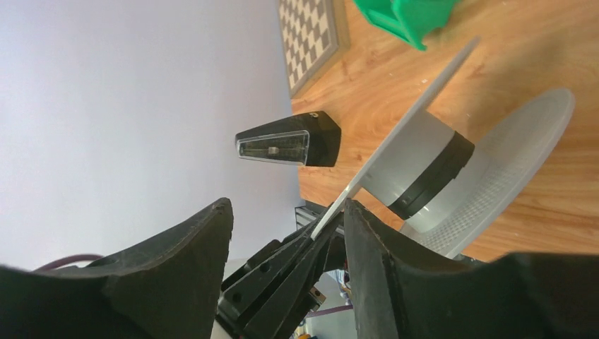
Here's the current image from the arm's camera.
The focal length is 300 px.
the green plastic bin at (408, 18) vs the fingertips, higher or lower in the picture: higher
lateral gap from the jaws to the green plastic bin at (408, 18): right 5 in
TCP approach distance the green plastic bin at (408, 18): 9 in
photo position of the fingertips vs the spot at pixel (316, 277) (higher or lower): higher
